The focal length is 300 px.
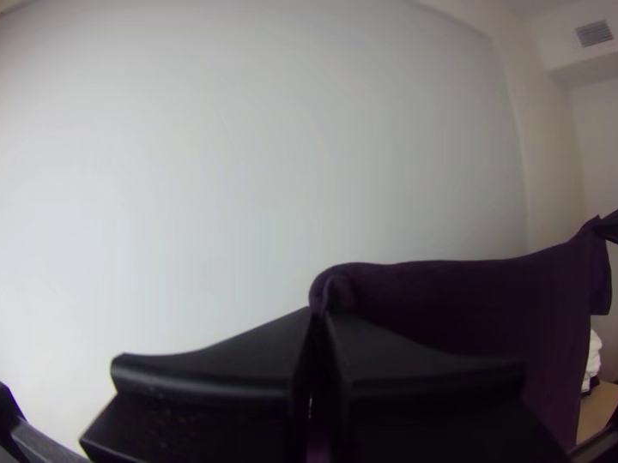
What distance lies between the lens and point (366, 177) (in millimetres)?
689

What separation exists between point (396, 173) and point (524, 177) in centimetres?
69.5

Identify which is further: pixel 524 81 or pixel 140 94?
pixel 524 81

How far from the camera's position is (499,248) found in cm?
88.0

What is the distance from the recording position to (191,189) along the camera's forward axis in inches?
21.95

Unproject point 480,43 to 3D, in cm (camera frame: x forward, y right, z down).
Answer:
(89.8, 70.9, -79.7)

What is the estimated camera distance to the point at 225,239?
1.896 feet

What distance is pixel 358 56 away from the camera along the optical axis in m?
0.695

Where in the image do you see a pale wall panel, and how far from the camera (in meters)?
(225, 154), 0.582 meters

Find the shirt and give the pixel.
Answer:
[474, 301]

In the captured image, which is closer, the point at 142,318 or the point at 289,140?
the point at 142,318

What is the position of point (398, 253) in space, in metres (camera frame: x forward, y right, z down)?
(0.717, 0.224, 0.054)

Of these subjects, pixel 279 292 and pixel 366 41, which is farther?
pixel 366 41

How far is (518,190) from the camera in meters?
0.933

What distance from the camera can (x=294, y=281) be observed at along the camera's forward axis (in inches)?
24.55

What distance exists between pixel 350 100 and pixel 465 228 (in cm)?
50.5

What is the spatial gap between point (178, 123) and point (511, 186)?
1100 mm

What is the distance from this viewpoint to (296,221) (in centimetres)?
62.8

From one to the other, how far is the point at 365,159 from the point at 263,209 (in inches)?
10.83
